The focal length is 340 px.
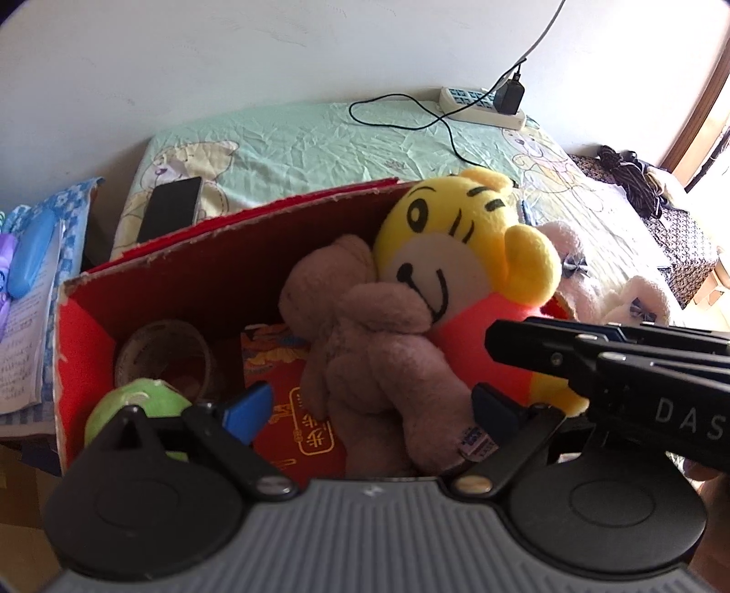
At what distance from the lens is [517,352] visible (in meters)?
0.121

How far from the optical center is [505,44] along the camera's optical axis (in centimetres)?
50.7

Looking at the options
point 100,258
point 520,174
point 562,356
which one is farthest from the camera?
point 100,258

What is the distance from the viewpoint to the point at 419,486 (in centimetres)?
6.1

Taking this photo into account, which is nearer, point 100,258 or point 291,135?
point 291,135

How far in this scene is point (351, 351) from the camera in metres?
0.176

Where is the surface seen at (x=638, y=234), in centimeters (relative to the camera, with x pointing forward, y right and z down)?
(65.4, 66.3, -17.1)

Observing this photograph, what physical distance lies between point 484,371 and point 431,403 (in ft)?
0.129

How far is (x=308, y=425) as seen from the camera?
0.207 metres

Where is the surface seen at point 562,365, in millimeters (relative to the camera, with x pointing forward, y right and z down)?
(102, 63, 21)

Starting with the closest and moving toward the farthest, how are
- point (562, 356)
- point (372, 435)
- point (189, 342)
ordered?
point (562, 356)
point (372, 435)
point (189, 342)

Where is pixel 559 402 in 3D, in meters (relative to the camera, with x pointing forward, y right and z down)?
(0.133, 0.083, 0.045)

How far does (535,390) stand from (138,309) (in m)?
0.249

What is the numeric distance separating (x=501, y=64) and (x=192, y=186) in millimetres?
636

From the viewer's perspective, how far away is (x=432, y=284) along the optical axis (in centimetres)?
18.7

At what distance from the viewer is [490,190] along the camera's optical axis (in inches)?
7.12

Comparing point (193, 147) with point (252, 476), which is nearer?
point (252, 476)

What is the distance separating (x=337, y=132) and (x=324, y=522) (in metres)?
0.533

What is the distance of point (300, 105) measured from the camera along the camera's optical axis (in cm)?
52.9

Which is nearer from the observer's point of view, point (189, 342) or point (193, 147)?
point (189, 342)

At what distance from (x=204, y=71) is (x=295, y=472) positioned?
58.4cm

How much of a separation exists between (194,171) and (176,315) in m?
0.286

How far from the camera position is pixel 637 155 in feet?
2.920
